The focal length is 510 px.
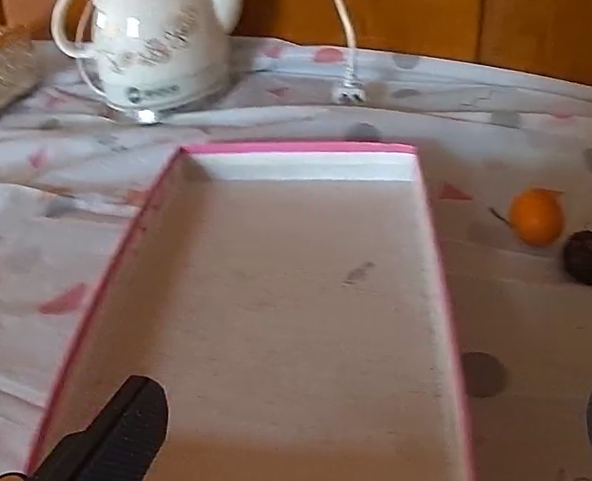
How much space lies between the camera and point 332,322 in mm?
275

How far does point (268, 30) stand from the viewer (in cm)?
58.2

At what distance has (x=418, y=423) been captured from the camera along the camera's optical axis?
22.1 centimetres

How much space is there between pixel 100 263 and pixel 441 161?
0.282 m

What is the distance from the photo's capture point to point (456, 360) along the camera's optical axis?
213 millimetres

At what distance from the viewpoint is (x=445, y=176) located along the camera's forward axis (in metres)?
0.392

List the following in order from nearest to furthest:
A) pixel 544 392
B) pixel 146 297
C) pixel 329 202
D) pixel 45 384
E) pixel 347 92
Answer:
pixel 544 392 → pixel 45 384 → pixel 146 297 → pixel 329 202 → pixel 347 92

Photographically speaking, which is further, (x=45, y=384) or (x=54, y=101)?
(x=54, y=101)

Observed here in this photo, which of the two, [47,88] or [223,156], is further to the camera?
[47,88]

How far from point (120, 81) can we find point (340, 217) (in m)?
0.292

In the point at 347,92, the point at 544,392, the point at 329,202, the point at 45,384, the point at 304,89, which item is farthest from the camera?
the point at 304,89

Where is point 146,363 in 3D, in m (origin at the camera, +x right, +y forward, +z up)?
(-0.082, 0.259, -0.066)

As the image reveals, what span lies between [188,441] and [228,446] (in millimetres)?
20

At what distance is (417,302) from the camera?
28.1 cm

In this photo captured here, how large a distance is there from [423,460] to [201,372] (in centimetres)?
11.9

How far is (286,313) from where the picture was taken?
0.926 ft

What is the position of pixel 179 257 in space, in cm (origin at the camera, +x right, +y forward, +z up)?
(-7.7, 32.5, -1.1)

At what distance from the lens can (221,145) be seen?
38.6cm

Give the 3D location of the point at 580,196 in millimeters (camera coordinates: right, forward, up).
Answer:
(235, 369, 37)

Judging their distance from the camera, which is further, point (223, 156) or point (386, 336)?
point (223, 156)

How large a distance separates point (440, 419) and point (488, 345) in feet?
0.198

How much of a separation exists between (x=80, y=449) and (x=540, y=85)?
1.811ft

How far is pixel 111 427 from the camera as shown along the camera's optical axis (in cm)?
8.8
